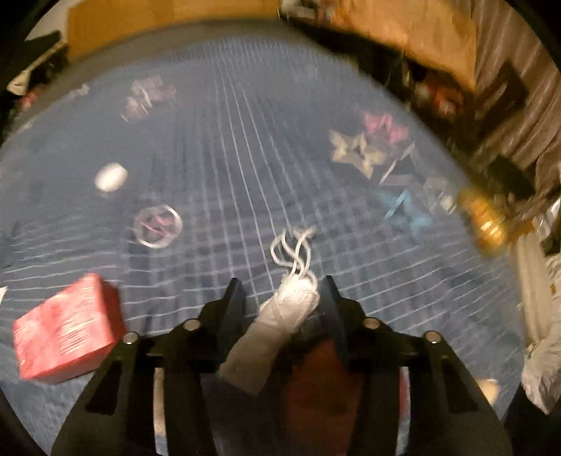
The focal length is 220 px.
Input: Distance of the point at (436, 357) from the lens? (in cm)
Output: around 5.1 centimeters
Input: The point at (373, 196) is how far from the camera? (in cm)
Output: around 17.5 centimeters
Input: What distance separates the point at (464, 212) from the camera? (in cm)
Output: around 19.5 centimeters
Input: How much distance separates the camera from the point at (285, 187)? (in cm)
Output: around 16.8 centimeters
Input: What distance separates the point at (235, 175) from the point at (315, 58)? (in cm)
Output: around 46.1 centimeters
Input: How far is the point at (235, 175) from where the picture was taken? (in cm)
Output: around 17.2 centimeters
